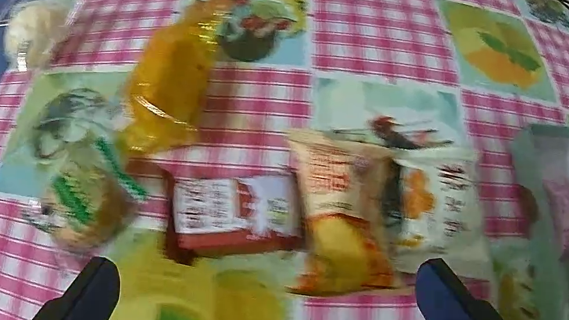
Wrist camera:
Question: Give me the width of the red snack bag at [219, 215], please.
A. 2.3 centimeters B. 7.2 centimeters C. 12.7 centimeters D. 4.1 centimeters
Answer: D

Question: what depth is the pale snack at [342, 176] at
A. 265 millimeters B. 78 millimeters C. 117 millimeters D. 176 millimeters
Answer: D

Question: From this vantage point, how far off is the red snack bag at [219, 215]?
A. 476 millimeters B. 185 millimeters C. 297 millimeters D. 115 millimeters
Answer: B

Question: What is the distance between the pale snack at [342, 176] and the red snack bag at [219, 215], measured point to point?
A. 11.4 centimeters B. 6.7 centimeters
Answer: B

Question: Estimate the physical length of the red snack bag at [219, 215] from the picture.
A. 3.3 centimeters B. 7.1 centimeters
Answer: B

